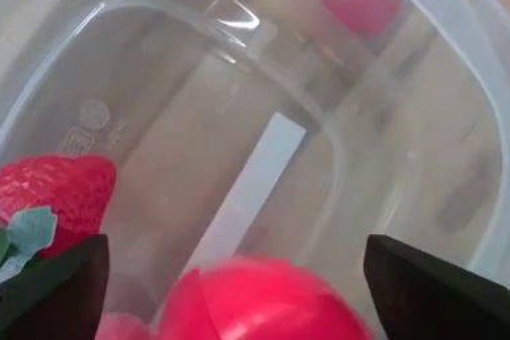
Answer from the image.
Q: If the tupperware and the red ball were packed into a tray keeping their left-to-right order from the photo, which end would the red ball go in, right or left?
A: Left
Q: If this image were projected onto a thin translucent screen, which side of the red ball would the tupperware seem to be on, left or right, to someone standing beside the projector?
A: Right
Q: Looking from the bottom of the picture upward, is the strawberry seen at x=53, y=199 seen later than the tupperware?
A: No
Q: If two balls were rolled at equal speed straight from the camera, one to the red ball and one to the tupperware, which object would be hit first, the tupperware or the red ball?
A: The red ball
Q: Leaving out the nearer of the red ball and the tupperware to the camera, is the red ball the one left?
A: No
